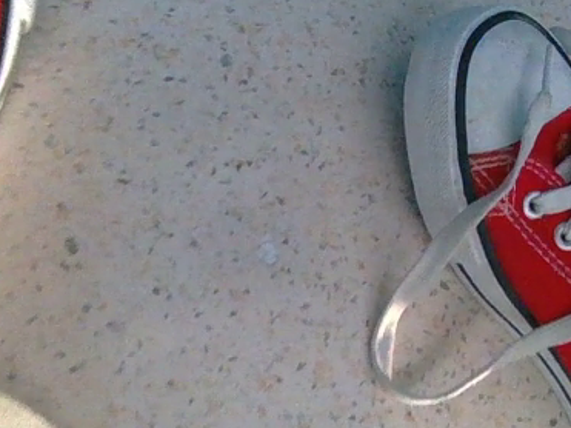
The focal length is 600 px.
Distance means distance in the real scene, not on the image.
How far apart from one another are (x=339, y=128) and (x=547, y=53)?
80 mm

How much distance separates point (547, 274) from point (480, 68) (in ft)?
0.244

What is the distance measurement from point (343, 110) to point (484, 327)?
102 mm

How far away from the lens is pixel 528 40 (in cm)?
21.3

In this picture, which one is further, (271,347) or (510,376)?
(510,376)

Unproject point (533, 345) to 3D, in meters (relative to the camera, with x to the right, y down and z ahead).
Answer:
(0.088, 0.047, 0.205)

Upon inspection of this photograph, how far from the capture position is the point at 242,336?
0.201m

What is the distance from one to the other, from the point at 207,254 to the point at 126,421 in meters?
0.058

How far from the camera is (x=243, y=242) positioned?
209mm

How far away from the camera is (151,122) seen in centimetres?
20.9

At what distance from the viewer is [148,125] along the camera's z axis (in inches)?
8.18

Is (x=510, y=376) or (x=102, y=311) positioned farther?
(x=510, y=376)

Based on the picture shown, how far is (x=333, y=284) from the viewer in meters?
0.216

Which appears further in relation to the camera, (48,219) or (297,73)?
(297,73)

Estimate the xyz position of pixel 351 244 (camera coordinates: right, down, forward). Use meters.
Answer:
(0.025, 0.011, 0.222)

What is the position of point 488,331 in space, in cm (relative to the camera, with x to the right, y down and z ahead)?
(8.2, 4.7, 23.3)

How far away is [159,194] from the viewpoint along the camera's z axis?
0.668ft

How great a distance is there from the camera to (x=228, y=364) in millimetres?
198

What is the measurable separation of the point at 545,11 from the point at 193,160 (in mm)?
188

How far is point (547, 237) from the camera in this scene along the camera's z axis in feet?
0.666
